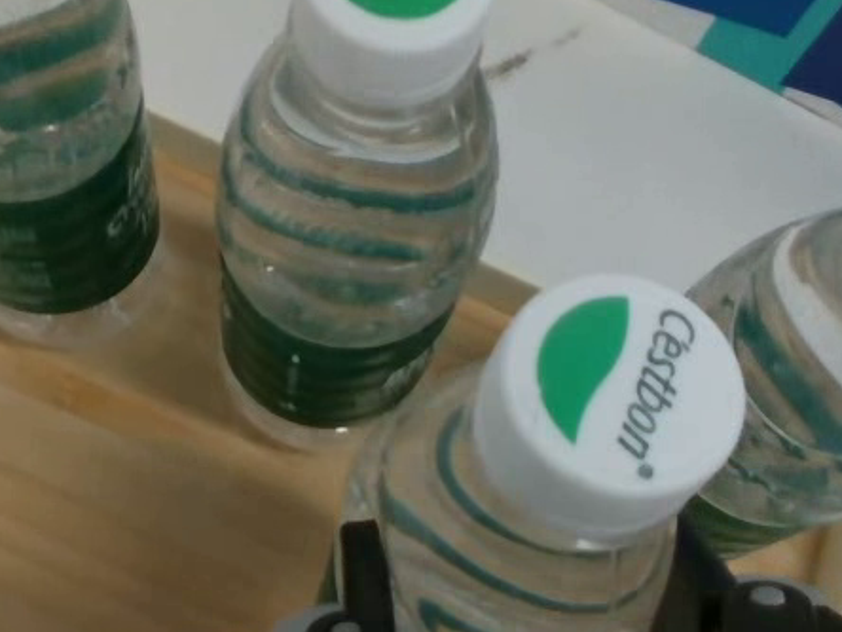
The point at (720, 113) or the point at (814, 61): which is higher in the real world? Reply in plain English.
The point at (814, 61) is higher.
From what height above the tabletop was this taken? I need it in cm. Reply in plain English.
The camera is at 34.3 cm.
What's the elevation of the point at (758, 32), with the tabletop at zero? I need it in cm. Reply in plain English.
It's 2.2 cm up.
